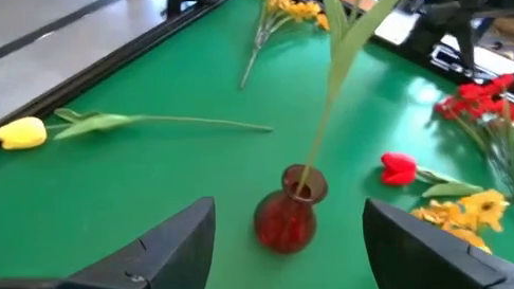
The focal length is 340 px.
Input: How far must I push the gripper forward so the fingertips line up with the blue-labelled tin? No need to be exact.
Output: blue-labelled tin not found
